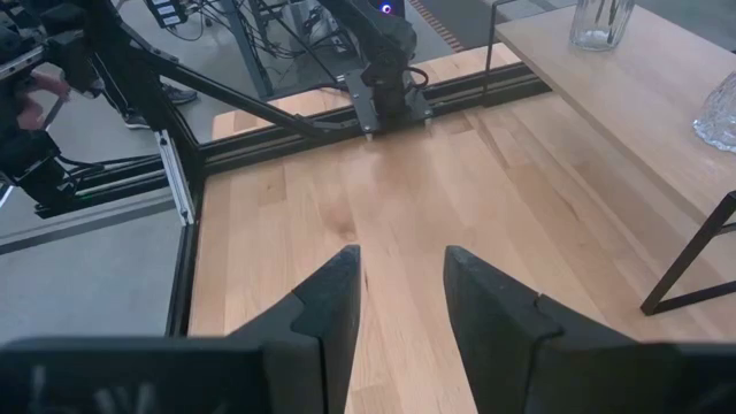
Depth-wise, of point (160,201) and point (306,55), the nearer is point (160,201).
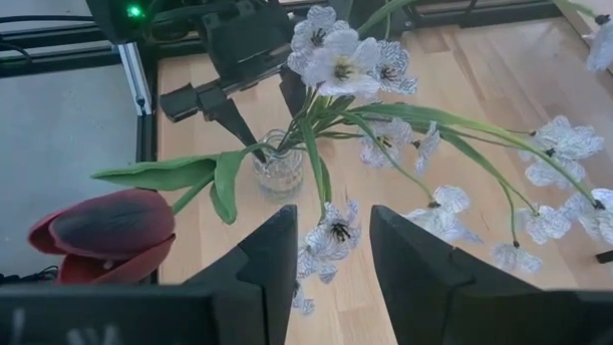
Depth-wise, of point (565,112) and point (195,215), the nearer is point (195,215).
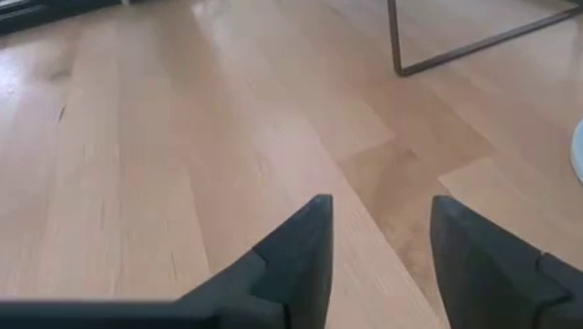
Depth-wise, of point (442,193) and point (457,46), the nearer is point (442,193).
